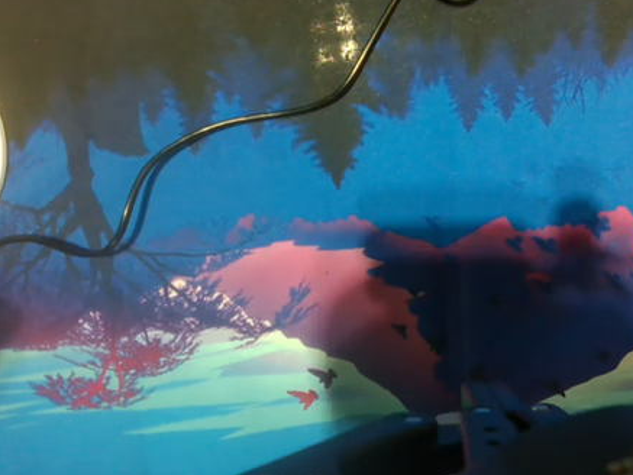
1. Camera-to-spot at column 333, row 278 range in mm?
Estimated at 425 millimetres.
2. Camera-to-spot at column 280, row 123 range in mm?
Estimated at 410 millimetres.
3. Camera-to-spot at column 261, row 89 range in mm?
Estimated at 407 millimetres.
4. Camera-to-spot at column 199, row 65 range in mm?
Estimated at 407 millimetres.
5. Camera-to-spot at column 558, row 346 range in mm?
Estimated at 423 millimetres.
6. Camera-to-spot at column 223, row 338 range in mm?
Estimated at 437 millimetres.
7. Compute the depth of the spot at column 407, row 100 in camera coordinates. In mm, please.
401 millimetres.
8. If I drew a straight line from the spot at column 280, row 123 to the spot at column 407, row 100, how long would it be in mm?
~80 millimetres
